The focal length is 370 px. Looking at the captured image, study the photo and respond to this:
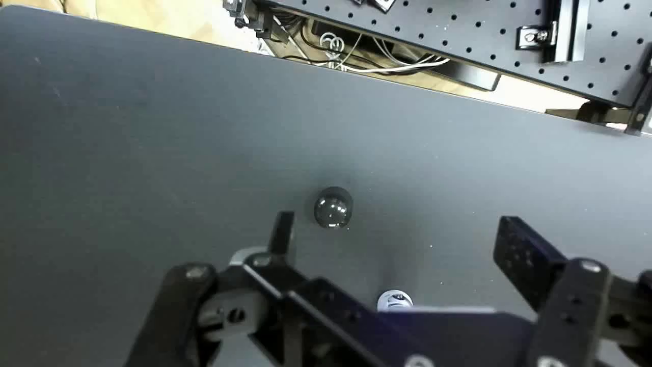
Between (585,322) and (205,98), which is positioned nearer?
(585,322)

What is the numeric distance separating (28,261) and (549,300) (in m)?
0.772

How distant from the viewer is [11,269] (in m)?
0.630

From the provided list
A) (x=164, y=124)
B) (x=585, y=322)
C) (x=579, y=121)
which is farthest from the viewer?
(x=164, y=124)

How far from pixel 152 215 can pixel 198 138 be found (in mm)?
146

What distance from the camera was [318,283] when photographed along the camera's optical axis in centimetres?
9.7

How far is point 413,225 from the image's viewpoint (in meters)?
0.533

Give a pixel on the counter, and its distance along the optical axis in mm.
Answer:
(153,142), 548 mm

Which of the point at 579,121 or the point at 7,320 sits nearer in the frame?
the point at 579,121

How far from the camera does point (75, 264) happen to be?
0.613 meters

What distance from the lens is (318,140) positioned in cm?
52.0

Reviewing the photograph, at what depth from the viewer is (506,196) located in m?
0.509

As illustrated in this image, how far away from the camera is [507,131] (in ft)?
1.602

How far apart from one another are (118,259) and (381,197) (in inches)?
16.96

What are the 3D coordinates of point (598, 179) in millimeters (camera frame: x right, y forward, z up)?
(354, 489, 8)

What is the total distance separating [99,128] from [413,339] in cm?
60.4

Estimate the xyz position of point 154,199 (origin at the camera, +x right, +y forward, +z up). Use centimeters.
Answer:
(-26.5, 56.9, -2.1)

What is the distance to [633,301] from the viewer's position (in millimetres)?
110
